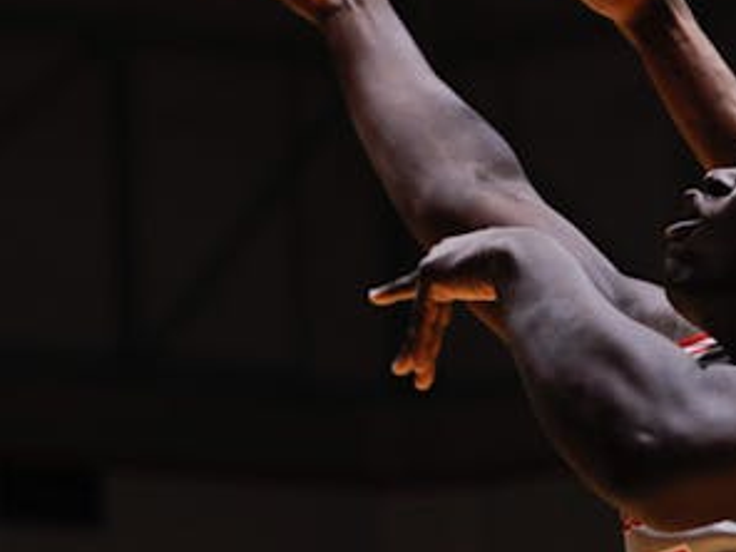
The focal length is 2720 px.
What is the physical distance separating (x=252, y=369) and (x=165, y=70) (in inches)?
60.5

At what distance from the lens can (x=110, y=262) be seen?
13.3 meters

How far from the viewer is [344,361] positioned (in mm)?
13565

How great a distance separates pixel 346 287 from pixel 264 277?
1.38 ft

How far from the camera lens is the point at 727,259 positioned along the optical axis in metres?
3.03

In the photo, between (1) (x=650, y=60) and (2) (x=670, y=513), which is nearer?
(2) (x=670, y=513)

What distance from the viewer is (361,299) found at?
1365cm

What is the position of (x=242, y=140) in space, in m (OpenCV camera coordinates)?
(-0.62, -0.68, 13.59)

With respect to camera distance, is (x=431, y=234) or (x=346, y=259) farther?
(x=346, y=259)

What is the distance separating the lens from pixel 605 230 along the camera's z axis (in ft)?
44.1

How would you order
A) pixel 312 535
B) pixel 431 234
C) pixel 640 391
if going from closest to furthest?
pixel 640 391, pixel 431 234, pixel 312 535

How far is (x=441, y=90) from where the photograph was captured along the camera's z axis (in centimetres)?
379

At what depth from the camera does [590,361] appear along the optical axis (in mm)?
2722

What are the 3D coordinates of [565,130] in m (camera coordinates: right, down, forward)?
(0.99, -0.73, 13.59)

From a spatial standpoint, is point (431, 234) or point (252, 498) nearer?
point (431, 234)

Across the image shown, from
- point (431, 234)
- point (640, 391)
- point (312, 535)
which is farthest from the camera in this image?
point (312, 535)

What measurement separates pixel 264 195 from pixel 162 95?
2.31 feet

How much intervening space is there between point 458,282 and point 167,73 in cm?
1070

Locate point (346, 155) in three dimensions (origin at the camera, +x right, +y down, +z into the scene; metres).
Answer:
(-0.11, -0.61, 13.69)

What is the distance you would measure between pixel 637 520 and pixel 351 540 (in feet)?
33.5

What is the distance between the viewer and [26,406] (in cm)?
1284

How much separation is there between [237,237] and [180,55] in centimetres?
94

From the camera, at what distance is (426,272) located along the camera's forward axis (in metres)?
2.91
